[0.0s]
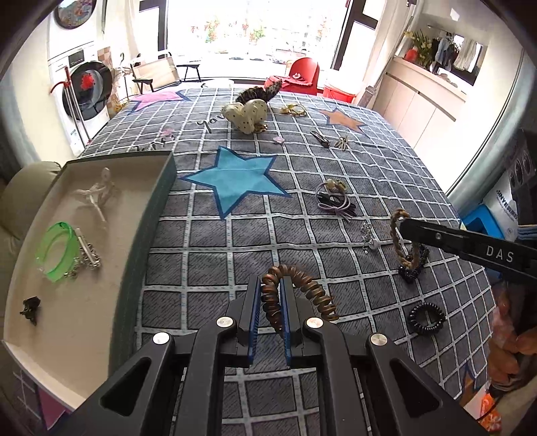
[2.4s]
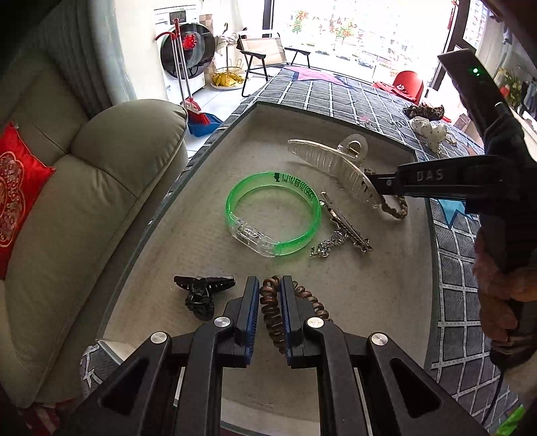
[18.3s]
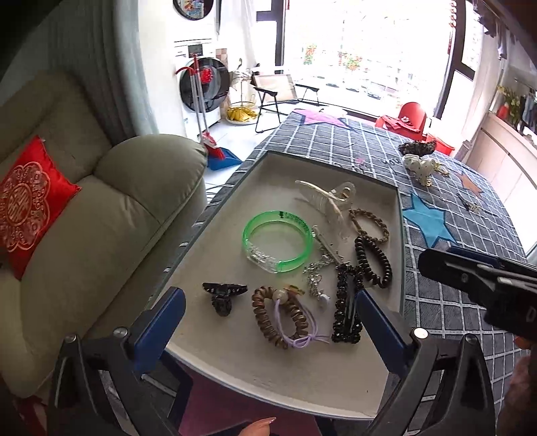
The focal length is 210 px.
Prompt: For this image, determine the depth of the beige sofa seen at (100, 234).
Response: 345 millimeters.

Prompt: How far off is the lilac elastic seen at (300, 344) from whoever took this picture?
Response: 146 millimeters.

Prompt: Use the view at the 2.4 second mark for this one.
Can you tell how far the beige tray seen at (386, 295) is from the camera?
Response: 140 millimeters.

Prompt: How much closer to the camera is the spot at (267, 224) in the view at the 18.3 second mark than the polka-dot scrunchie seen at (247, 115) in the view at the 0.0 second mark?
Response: 48 millimeters.

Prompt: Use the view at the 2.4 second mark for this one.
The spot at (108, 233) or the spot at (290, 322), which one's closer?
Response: The spot at (290, 322).

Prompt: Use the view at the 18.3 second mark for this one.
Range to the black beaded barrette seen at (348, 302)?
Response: 176 millimeters.

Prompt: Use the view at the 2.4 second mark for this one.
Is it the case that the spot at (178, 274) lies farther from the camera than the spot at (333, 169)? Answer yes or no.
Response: No.

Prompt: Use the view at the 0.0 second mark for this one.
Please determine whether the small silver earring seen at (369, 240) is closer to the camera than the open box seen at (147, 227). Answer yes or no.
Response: No.

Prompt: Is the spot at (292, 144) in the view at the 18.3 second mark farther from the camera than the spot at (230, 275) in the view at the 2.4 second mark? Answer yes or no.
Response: Yes.

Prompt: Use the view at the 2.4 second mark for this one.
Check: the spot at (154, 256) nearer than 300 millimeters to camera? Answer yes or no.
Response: Yes.

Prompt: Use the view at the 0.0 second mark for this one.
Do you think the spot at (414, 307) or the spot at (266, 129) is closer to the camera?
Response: The spot at (414, 307).

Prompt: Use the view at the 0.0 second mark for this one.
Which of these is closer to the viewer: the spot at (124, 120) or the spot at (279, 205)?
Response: The spot at (279, 205).

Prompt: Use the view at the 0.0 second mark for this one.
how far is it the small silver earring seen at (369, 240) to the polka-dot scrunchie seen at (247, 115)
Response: 258 millimeters.

